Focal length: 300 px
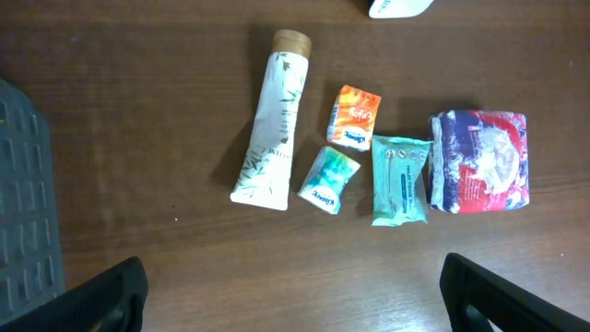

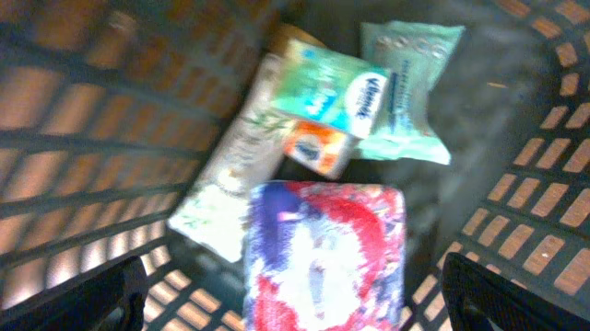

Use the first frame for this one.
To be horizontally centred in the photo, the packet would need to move left.
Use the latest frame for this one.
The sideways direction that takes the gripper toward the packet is right.
